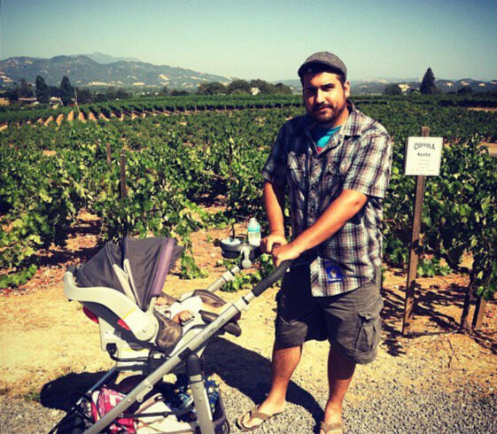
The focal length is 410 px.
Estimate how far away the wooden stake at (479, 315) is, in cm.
409.0
